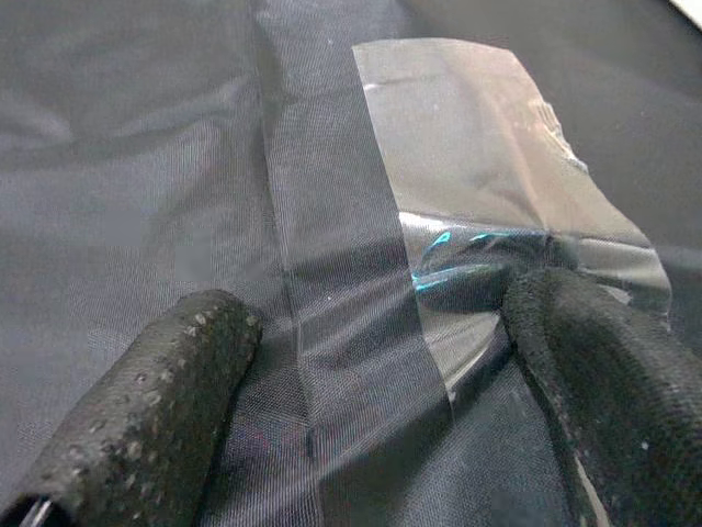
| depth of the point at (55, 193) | 5 in |
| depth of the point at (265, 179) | 5 in |
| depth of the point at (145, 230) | 4 in |
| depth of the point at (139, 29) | 6 in |
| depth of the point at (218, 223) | 4 in |
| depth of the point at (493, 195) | 5 in |
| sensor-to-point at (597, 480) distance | 3 in |
